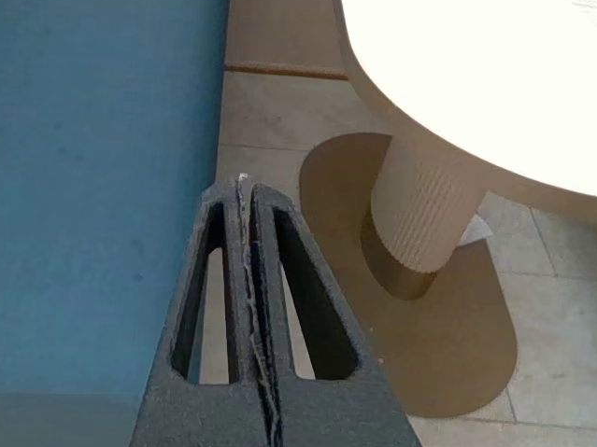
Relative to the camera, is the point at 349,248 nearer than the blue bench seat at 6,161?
no

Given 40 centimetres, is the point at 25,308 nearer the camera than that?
no

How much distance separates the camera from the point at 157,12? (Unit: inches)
approximately 39 inches

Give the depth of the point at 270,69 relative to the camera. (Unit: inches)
approximately 65 inches

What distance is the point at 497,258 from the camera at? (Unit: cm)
approximately 128 centimetres

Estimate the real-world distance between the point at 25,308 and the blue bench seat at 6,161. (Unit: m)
approximately 0.23 metres

